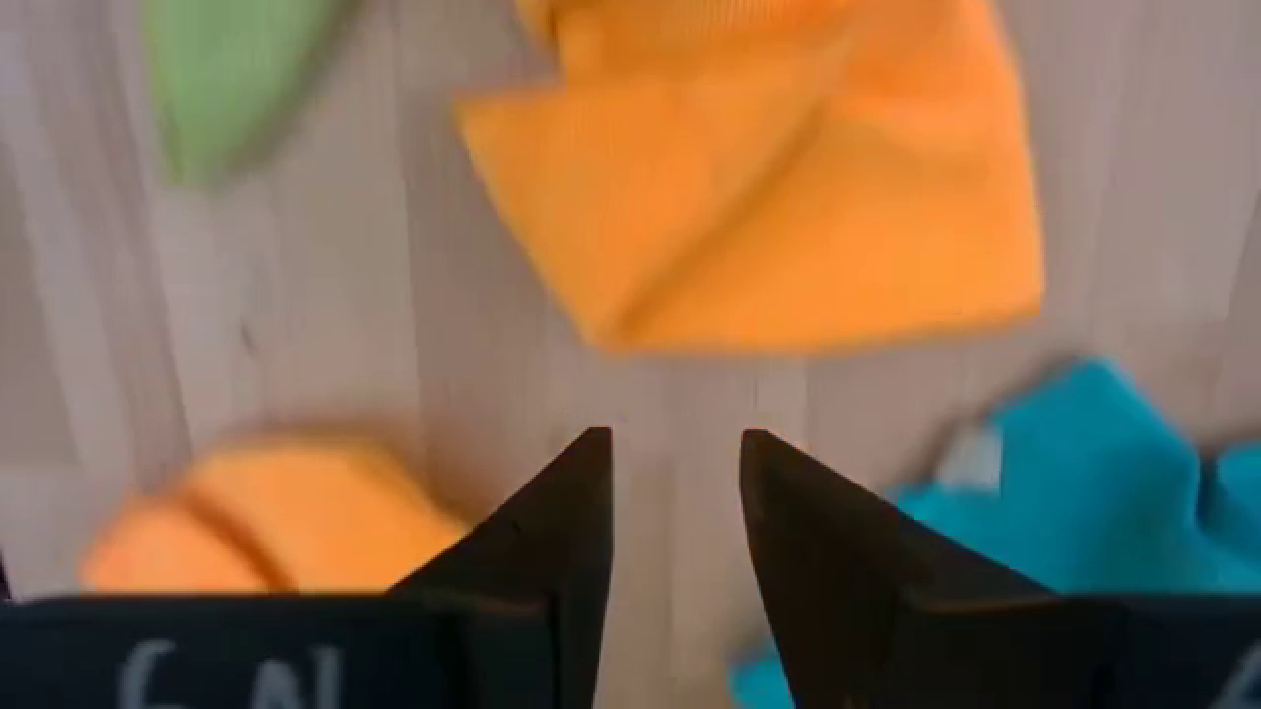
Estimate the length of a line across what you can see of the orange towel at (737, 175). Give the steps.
Real size ≈ 16.4 cm
Edge pixels: (481, 175), (1029, 175)
Size in pixels = 1029 − 481 = 548 px
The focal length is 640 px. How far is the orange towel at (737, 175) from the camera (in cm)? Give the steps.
Depth = focal length × real size / size in pixels = 640 × 16.4 / 548 = 19.2 cm
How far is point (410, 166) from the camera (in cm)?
21.5
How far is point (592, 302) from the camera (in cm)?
20.2
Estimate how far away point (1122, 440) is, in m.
0.216
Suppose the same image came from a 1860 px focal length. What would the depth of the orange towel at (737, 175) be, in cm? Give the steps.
Depth = focal length × real size / size in pixels = 1860 × 16.4 / 548 = 55.7 cm
